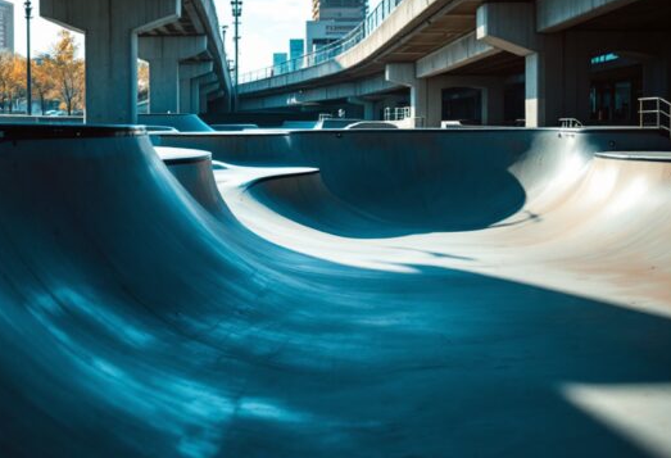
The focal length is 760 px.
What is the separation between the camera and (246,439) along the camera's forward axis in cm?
419

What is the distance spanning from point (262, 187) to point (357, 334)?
31.8 feet

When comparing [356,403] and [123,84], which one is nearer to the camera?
[356,403]

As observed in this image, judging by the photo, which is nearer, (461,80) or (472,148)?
(472,148)

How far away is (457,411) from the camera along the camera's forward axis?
4835 millimetres

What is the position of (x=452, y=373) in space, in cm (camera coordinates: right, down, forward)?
(84, 105, 568)

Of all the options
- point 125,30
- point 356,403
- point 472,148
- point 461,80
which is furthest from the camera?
point 461,80

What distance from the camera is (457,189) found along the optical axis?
2176 cm

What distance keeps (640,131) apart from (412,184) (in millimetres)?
6263

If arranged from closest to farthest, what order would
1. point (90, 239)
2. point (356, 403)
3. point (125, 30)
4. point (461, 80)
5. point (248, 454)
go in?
1. point (248, 454)
2. point (356, 403)
3. point (90, 239)
4. point (125, 30)
5. point (461, 80)

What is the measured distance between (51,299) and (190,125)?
3656 cm

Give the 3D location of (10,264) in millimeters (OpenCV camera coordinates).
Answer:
(-2039, 228, 4685)

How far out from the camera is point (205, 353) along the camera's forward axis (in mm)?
5714

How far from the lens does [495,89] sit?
56459 millimetres

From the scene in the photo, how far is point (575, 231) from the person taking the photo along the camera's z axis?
47.8ft

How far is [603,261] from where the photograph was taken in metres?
11.5

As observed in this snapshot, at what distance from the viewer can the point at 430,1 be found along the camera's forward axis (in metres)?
29.9

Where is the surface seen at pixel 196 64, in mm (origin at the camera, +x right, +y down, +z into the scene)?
(-11856, -14064, 64360)

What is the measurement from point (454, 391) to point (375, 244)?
929 centimetres

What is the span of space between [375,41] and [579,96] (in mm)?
15715

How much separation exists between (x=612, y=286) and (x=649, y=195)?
15.6 ft

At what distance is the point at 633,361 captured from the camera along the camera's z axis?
19.5 feet
